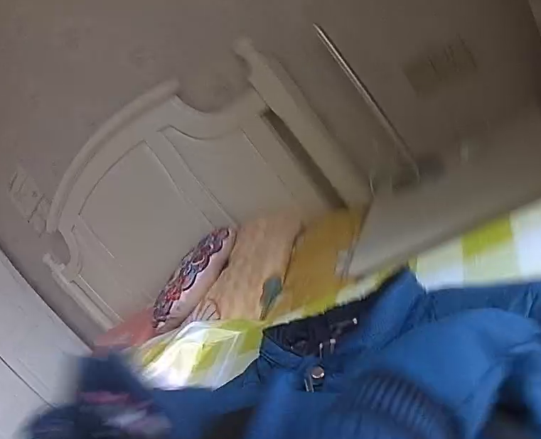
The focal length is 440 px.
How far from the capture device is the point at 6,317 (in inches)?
79.27

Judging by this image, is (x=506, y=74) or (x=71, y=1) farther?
(x=71, y=1)

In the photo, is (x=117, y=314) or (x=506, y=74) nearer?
(x=506, y=74)

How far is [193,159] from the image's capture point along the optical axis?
1.318m

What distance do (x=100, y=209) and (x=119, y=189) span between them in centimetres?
14.8

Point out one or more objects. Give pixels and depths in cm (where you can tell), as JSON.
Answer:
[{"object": "blue quilted jacket", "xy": [512, 362]}, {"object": "white headboard", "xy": [171, 156], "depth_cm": 134.1}]

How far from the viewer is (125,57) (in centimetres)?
126.8

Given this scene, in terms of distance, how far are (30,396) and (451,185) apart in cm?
217.9

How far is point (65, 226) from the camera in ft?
5.594

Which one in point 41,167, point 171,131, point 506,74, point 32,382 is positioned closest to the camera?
point 506,74

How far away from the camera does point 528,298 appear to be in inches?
10.52

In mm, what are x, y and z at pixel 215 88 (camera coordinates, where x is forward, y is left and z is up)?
(1219, 169, 374)

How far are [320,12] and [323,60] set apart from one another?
12.6cm

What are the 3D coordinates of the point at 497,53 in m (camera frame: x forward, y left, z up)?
(0.903, -0.520, 0.419)

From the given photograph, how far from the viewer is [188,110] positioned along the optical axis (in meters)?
1.248

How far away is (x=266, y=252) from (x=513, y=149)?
26.18 inches

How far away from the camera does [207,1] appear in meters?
1.096

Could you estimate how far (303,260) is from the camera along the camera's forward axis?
1.113 m
